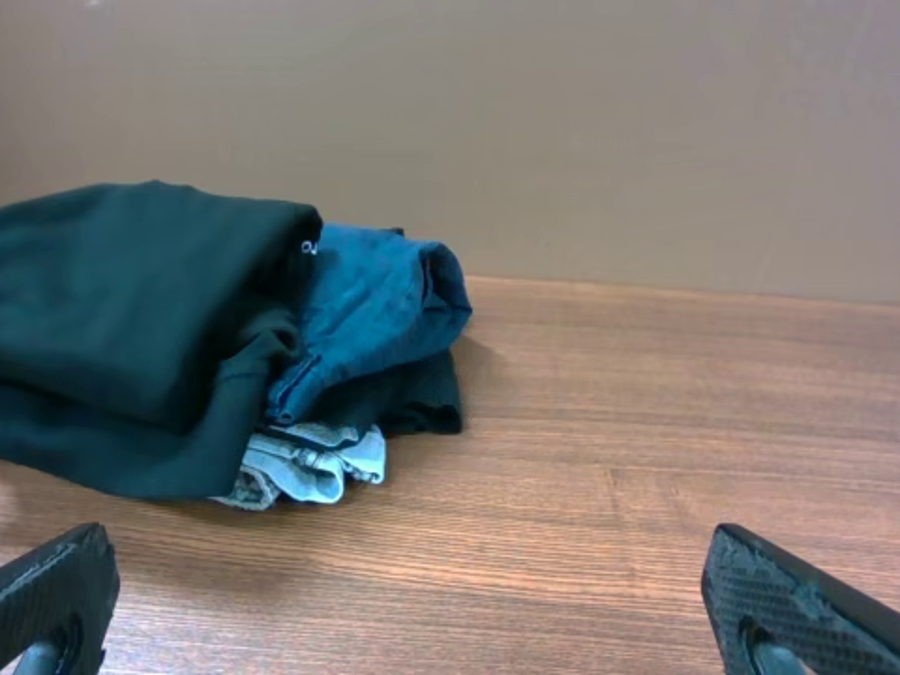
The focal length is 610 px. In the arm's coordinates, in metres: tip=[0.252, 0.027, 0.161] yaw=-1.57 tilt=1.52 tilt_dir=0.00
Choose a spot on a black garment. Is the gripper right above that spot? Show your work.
Black garment: at (96, 308)
Spot straight below the gripper: below the picture
Gap right in the picture ≈ -0.161 m
Gap up in the picture ≈ 0.209 m
Picture right, in the arm's axes = (cos(yaw), sin(yaw)) = (cos(-1.57), sin(-1.57)) = (0.001, -1.000)
Picture up, in the arm's axes = (-sin(yaw), cos(yaw)) = (1.000, 0.001)
Move = gap right × picture right + gap up × picture up = -0.161 × (0.001, -1.000) + 0.209 × (1.000, 0.001) = (0.209, 0.161) m
Goal = tip + move = (0.252, 0.027) + (0.209, 0.161) = (0.461, 0.188) m
Distance to move = √(0.209² + 0.161²) = 0.264 m
Lined up (within 0.02 m)? 0.264 ≥ 0.02, so no
